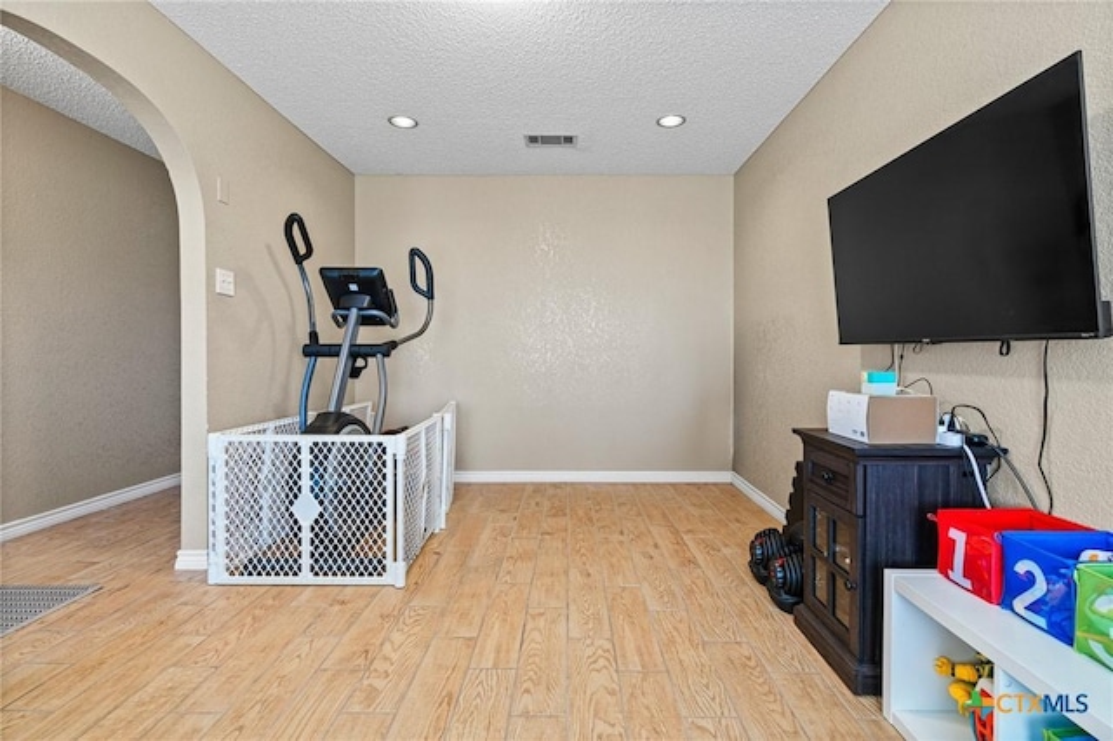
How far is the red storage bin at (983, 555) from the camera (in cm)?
138.3
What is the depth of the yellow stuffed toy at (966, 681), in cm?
133.4
